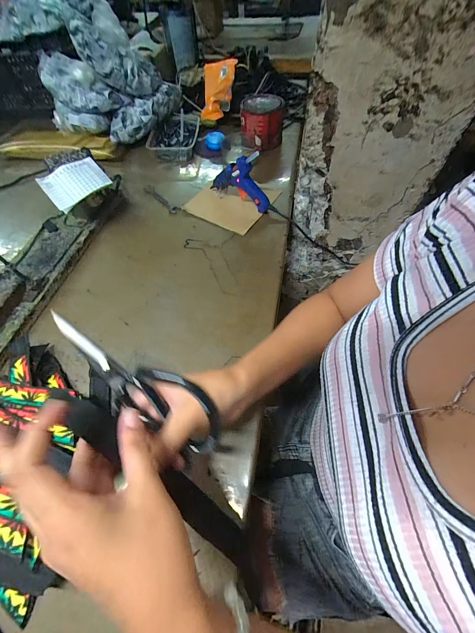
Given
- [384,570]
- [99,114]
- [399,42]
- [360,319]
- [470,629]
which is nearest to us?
[470,629]

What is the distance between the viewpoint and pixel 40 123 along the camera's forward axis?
2.926 ft

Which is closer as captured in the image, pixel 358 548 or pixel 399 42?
pixel 358 548

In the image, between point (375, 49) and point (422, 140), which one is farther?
point (422, 140)

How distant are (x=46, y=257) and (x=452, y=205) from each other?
593 millimetres

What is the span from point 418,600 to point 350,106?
483 mm

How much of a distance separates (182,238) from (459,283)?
448mm

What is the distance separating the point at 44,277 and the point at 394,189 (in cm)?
60.3

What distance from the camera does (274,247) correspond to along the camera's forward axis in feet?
1.654

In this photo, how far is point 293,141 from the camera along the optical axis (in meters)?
0.721

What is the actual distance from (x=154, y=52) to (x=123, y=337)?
1.113m

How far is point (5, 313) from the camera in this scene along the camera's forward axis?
0.423 meters

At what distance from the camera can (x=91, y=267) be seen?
502mm

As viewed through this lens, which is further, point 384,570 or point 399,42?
point 399,42

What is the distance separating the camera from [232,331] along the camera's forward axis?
410 mm

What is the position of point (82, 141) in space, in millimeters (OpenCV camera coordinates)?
(-419, -475, 724)

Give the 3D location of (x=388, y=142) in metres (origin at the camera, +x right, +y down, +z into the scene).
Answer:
(0.214, -0.246, 0.378)

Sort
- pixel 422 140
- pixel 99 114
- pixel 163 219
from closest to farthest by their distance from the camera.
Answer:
pixel 422 140 → pixel 163 219 → pixel 99 114

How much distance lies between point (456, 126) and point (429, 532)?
0.456m

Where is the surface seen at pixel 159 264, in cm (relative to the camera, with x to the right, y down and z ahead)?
(-14.5, -9.6, 49.5)

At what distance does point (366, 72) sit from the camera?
0.321 m

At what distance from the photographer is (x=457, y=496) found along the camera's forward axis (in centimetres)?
14.8

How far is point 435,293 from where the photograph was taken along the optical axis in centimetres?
19.6
